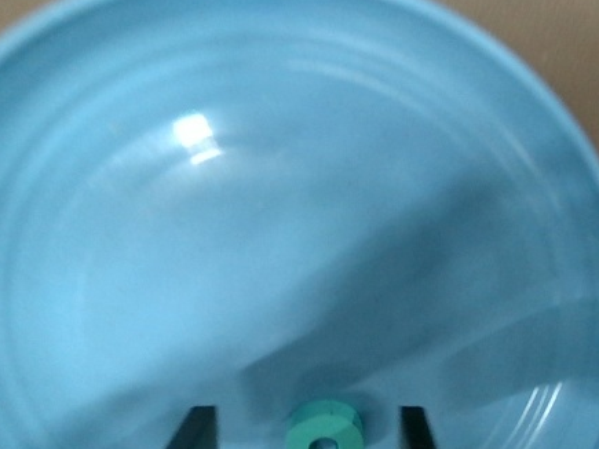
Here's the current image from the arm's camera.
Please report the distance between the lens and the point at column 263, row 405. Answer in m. Roughly 0.161 m.
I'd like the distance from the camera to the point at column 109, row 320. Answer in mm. Roughly 155 mm.
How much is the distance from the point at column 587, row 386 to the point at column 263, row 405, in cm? About 9.4 cm.
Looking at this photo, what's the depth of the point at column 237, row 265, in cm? It's roughly 15.0 cm from the lens.
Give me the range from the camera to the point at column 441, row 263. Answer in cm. Maybe 14.7 cm.
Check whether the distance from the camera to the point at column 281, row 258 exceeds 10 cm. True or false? true
